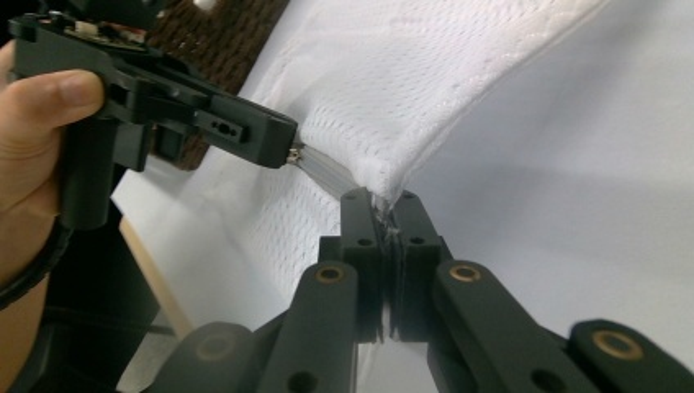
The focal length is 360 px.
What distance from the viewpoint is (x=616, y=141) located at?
0.125 metres

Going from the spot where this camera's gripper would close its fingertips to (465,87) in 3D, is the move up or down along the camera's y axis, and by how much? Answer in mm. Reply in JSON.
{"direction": "up", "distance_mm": 45}

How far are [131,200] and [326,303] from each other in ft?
1.715

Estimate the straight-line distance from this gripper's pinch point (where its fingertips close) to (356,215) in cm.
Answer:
2.2

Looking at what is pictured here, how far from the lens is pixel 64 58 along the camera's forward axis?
16.7cm

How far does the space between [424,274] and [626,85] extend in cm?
11.6

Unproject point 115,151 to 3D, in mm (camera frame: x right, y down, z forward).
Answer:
(-129, -25, 197)

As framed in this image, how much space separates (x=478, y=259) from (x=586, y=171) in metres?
0.050

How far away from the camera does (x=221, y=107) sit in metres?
0.170

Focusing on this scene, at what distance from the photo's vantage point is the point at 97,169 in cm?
19.8

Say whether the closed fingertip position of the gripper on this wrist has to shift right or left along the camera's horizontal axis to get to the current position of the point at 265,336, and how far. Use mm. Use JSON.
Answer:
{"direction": "left", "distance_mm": 23}

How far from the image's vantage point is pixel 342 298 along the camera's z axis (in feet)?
0.207

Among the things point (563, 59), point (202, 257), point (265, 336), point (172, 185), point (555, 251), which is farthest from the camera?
point (172, 185)

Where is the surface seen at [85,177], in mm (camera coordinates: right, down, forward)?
(-146, -10, 198)

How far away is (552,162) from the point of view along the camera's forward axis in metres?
0.136

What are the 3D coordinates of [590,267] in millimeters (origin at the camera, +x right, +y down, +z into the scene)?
(80, 24, 116)

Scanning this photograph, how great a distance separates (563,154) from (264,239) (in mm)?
182

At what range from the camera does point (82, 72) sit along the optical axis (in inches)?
6.20

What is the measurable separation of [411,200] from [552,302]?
6.5 centimetres

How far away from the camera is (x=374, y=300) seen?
7.9 cm

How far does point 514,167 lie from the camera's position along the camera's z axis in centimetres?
14.6

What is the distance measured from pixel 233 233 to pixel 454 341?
0.782ft

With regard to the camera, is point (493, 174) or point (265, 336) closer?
point (265, 336)

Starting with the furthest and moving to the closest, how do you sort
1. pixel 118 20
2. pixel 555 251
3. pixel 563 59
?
pixel 118 20
pixel 563 59
pixel 555 251

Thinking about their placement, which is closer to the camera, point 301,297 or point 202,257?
point 301,297

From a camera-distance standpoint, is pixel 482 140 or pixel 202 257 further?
pixel 202 257

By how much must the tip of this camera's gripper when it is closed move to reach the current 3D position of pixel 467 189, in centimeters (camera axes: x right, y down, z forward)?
(4.4, -1.0, 4.4)
